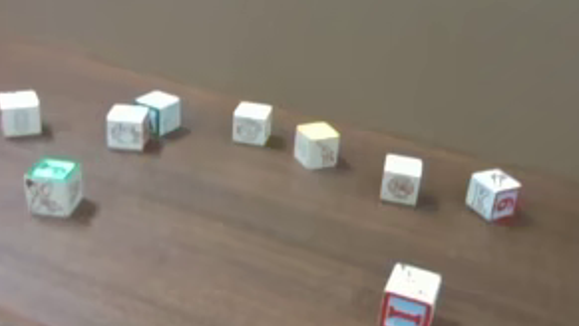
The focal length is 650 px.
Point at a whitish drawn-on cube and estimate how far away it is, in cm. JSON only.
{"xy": [410, 299], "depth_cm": 37.5}
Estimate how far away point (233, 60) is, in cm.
69.2
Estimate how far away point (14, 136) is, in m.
0.555
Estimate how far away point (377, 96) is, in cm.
65.0
